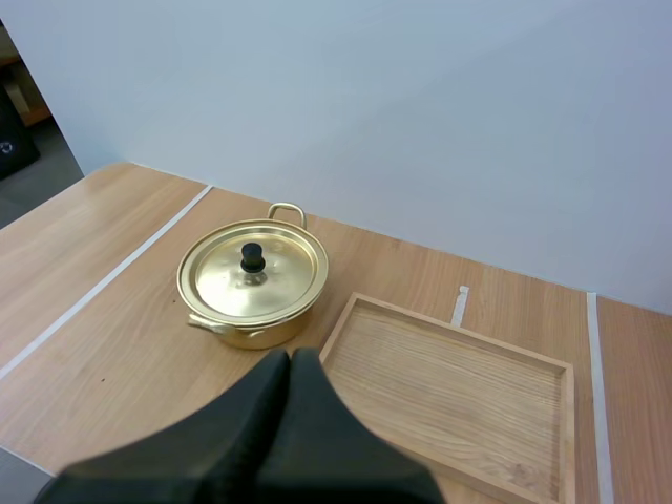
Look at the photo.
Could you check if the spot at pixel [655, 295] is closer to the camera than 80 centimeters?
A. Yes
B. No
A
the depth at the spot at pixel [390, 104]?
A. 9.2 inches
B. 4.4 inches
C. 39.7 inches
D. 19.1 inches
D
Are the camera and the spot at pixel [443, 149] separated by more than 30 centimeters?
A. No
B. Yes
B
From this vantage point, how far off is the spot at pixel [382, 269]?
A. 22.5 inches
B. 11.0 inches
A
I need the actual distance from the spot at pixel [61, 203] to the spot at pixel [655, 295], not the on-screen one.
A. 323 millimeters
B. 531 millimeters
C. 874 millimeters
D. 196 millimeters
C
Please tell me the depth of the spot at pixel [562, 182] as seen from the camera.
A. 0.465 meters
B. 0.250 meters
A
